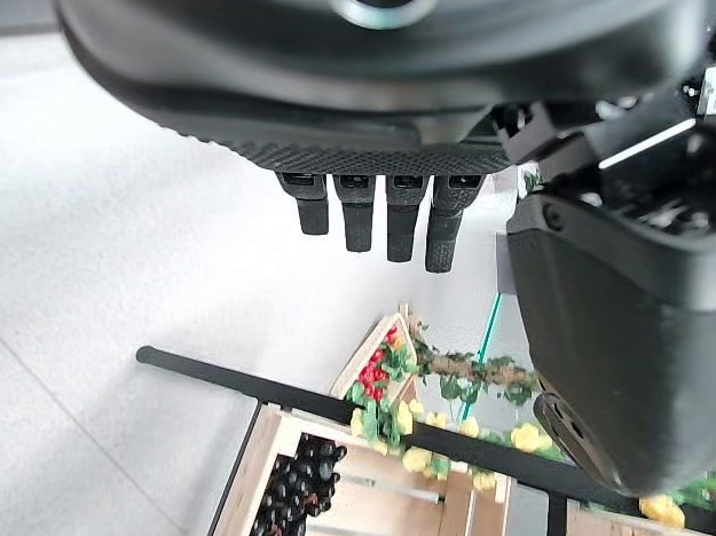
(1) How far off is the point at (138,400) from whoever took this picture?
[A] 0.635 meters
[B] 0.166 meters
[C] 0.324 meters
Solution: A
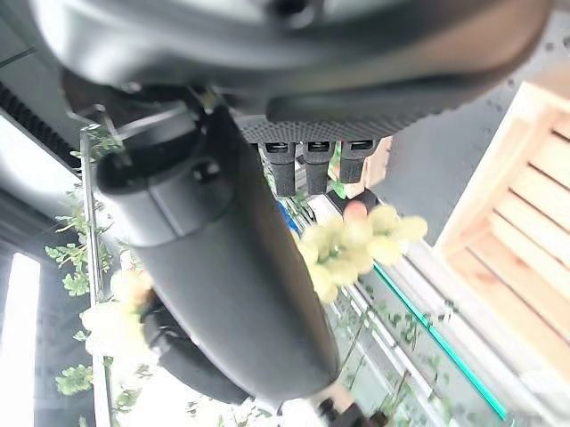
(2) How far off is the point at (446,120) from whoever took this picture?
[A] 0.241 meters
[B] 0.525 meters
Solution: B
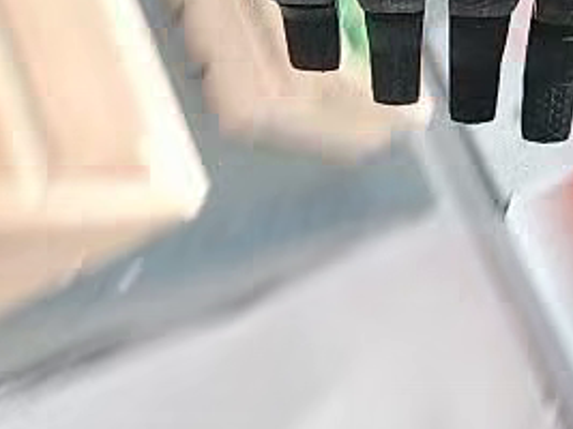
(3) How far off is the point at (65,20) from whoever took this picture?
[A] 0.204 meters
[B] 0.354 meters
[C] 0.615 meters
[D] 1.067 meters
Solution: B
